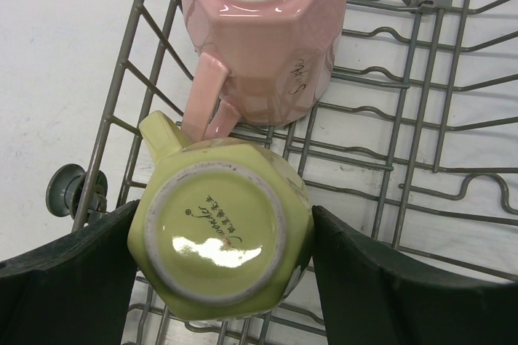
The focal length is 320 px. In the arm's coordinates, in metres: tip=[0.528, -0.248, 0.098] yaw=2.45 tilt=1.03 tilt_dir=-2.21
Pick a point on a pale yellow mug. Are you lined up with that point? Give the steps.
Pale yellow mug: pixel (219, 247)
Spot straight below the gripper: (227, 210)
Error right in the image ≈ 0.004 m
Error up in the image ≈ -0.013 m
Image right, in the arm's axes = (cos(yaw), sin(yaw)) = (cos(2.45), sin(2.45)) = (-0.770, 0.638)
Image up, in the arm's axes = (-sin(yaw), cos(yaw)) = (-0.638, -0.770)
Move = error right * image right + error up * image up = 0.004 * (-0.770, 0.638) + (-0.013) * (-0.638, -0.770) = (0.005, 0.013) m
Goal = tip + move = (0.528, -0.248) + (0.005, 0.013) = (0.533, -0.235) m
Distance to move = sqrt(0.005^2 + 0.013^2) = 0.014 m
Lined up (within 0.02 m)? 0.014 < 0.02, so yes
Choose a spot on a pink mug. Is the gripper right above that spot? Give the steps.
Pink mug: pixel (262, 55)
Spot straight below the gripper: (227, 210)
Error right in the image ≈ 0.017 m
Error up in the image ≈ 0.062 m
Image right, in the arm's axes = (cos(yaw), sin(yaw)) = (cos(2.45), sin(2.45)) = (-0.770, 0.638)
Image up, in the arm's axes = (-sin(yaw), cos(yaw)) = (-0.638, -0.770)
Move = error right * image right + error up * image up = 0.017 * (-0.770, 0.638) + 0.062 * (-0.638, -0.770) = (-0.053, -0.037) m
Goal = tip + move = (0.528, -0.248) + (-0.053, -0.037) = (0.475, -0.285) m
Distance to move = sqrt((-0.053)^2 + (-0.037)^2) = 0.065 m
Lined up (within 0.02 m)? 0.065 >= 0.02, so no
